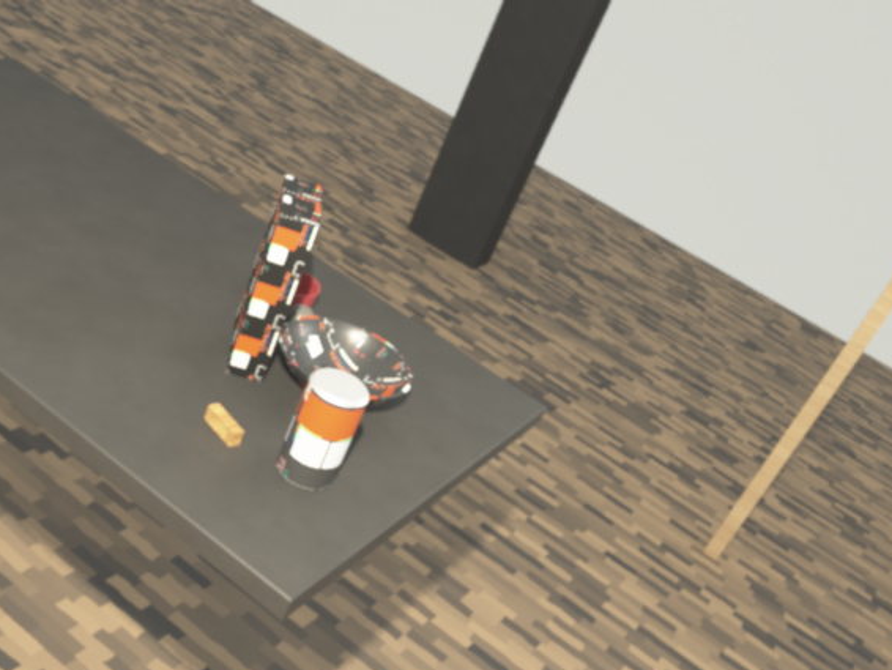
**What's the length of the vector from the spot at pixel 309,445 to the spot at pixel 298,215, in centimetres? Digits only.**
26.7

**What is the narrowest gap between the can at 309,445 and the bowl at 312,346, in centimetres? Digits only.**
7.9

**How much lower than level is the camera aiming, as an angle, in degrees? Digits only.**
25

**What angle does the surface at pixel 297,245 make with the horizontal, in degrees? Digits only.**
90

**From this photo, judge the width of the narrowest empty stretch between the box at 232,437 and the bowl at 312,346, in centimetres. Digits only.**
11.6

